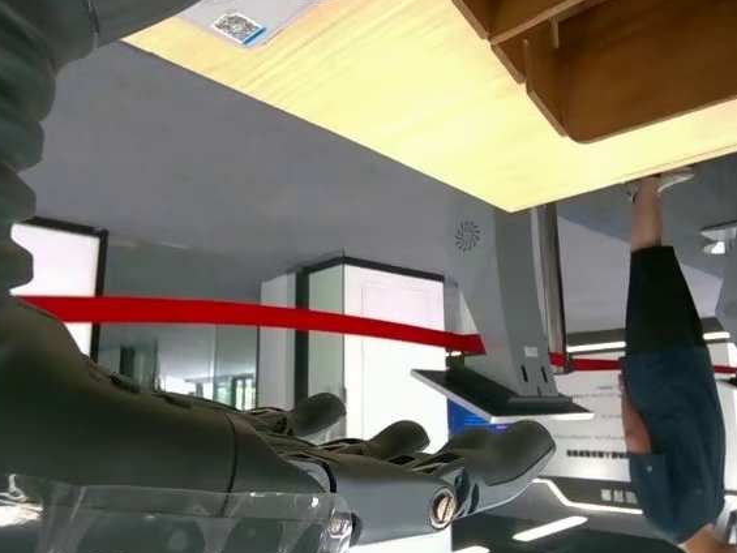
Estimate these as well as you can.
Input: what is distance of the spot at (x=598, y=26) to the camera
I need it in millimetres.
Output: roughly 239mm
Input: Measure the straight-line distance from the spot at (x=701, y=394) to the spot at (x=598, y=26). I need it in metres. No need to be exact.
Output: roughly 1.99m
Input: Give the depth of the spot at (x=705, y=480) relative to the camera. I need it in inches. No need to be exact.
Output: roughly 70in
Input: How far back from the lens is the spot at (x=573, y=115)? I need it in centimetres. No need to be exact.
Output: roughly 24cm
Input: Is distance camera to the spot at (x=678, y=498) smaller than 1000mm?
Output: no
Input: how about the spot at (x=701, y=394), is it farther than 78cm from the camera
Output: yes
